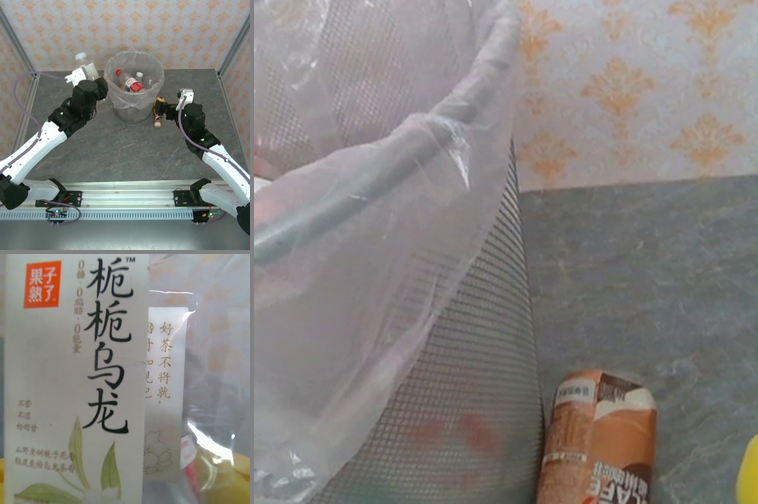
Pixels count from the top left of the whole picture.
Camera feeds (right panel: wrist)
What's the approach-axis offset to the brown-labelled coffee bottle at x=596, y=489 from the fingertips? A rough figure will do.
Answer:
15 cm.
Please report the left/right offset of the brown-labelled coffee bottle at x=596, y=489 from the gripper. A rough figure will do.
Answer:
8 cm to the right.
